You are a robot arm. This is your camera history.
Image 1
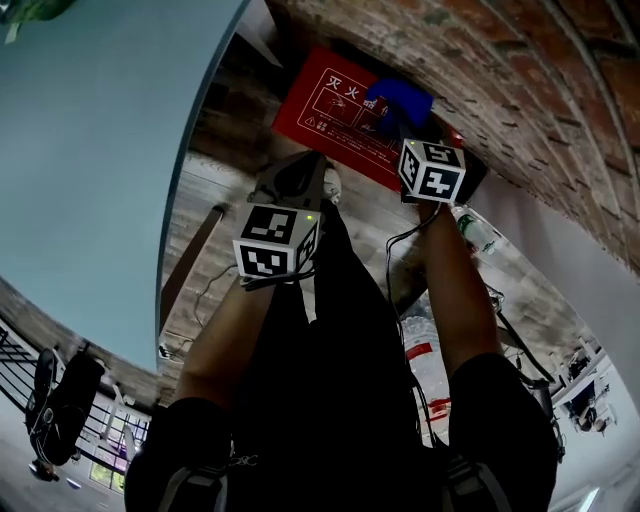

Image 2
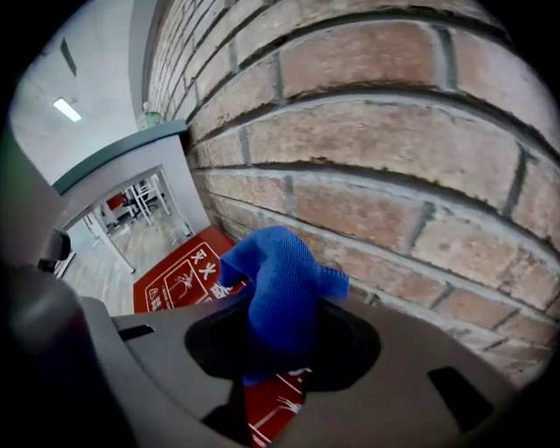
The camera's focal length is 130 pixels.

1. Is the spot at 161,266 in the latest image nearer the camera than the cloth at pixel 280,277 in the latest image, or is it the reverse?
cloth at pixel 280,277 in the latest image
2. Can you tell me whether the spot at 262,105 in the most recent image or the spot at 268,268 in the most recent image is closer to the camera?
spot at 268,268 in the most recent image
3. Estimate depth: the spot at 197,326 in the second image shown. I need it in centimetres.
4.5
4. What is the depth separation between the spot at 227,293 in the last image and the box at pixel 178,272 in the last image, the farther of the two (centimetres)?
2.7
